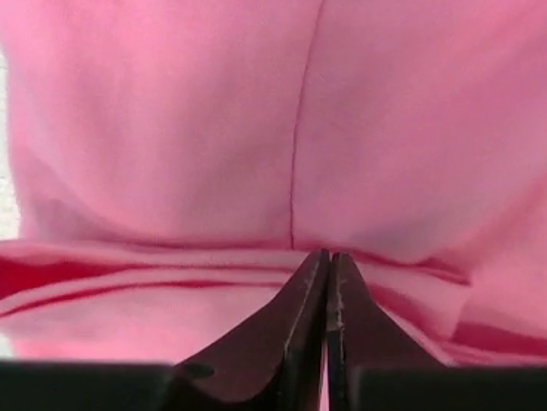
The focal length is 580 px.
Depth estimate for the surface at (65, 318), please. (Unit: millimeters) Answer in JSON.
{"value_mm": 186}
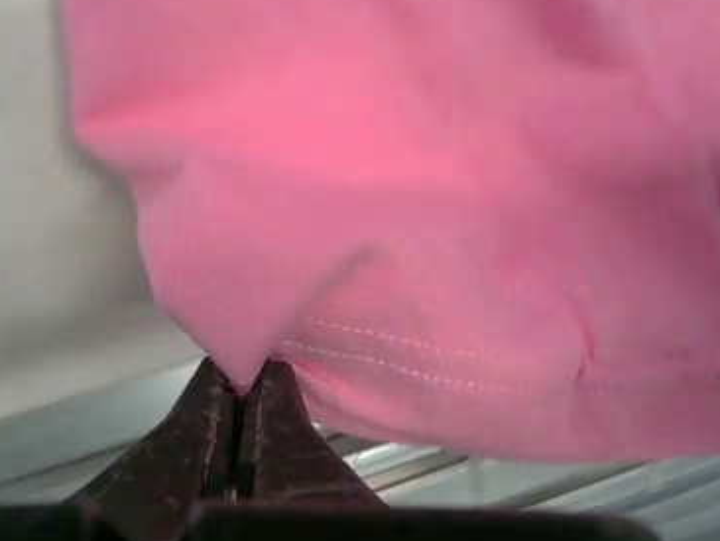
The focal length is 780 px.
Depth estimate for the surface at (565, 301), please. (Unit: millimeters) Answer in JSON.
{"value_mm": 173}
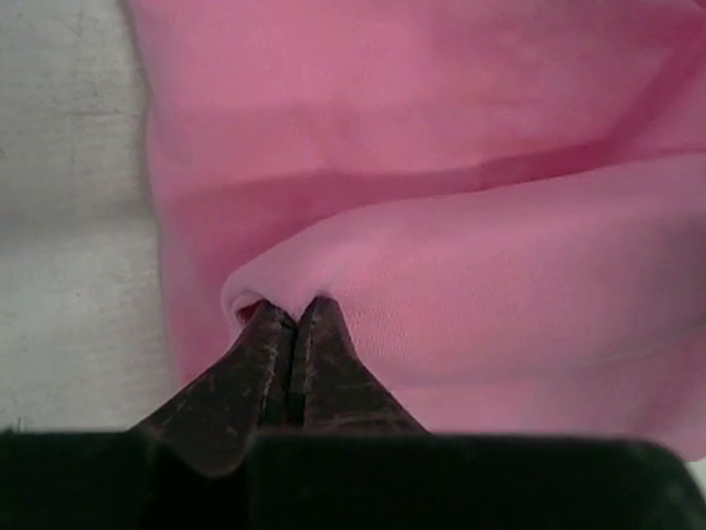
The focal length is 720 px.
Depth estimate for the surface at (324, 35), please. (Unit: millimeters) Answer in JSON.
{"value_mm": 186}
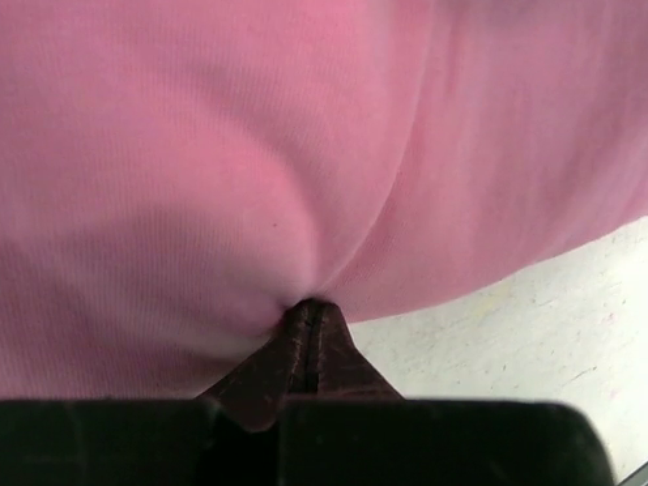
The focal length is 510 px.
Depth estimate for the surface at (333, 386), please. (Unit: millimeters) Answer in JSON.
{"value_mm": 86}
